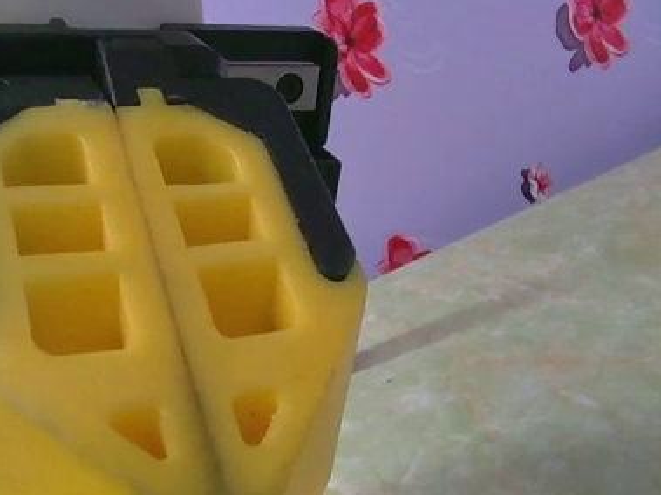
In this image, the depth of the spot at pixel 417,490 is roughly 41 cm.
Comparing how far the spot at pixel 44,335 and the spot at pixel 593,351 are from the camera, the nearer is the spot at pixel 44,335.
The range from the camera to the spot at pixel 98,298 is 7 cm.
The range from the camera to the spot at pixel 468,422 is 45 cm.
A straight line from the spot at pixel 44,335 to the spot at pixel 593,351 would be 47 cm long.
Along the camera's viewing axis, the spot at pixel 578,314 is 53 cm out.
